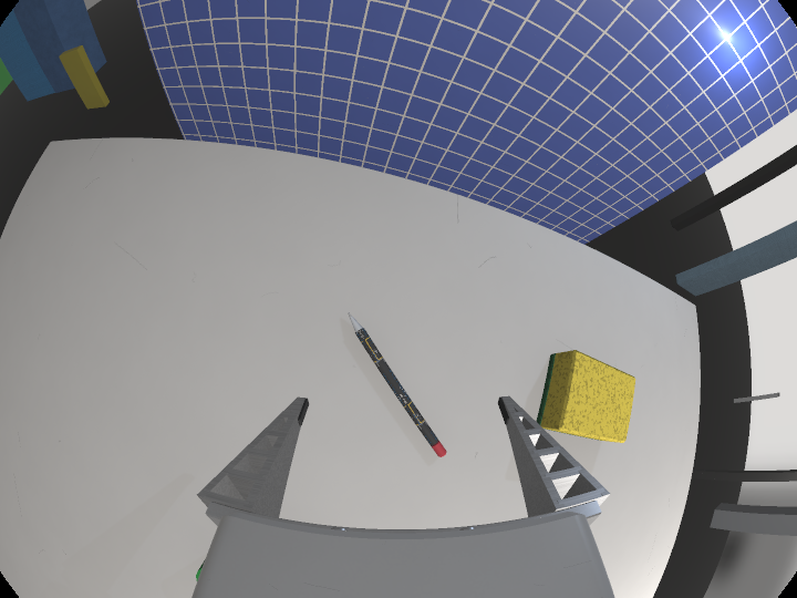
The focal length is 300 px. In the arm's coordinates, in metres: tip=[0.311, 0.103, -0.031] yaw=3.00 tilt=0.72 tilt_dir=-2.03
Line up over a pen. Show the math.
Pen: pixel (397, 388)
Where the gripper would land, going straight down: (379, 396)
Error right in the image ≈ 0.011 m
Error up in the image ≈ 0.007 m
Image right, in the arm's axes = (cos(yaw), sin(yaw)) = (cos(3.00), sin(3.00)) = (-0.990, 0.141)
Image up, in the arm's axes = (-sin(yaw), cos(yaw)) = (-0.141, -0.990)
Move = error right × image right + error up × image up = 0.011 × (-0.990, 0.141) + 0.007 × (-0.141, -0.990) = (-0.012, -0.005) m
Target = tip + move = (0.311, 0.103) + (-0.012, -0.005) = (0.299, 0.098) m
Length of the move = √((-0.012)² + (-0.005)²) = 0.013 m
Lined up before moving (within 0.02 m)? 0.013 < 0.02, so yes
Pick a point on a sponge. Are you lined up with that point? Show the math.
Sponge: pixel (586, 398)
Where the gripper would land, going straight down: (379, 396)
Error right in the image ≈ 0.161 m
Error up in the image ≈ -0.013 m
Image right, in the arm's axes = (cos(yaw), sin(yaw)) = (cos(3.00), sin(3.00)) = (-0.990, 0.141)
Image up, in the arm's axes = (-sin(yaw), cos(yaw)) = (-0.141, -0.990)
Move = error right × image right + error up × image up = 0.161 × (-0.990, 0.141) + (-0.013) × (-0.141, -0.990) = (-0.158, 0.036) m
Target = tip + move = (0.311, 0.103) + (-0.158, 0.036) = (0.153, 0.139) m
Length of the move = √((-0.158)² + 0.036²) = 0.162 m
Lined up (within 0.02 m)? 0.162 ≥ 0.02, so no
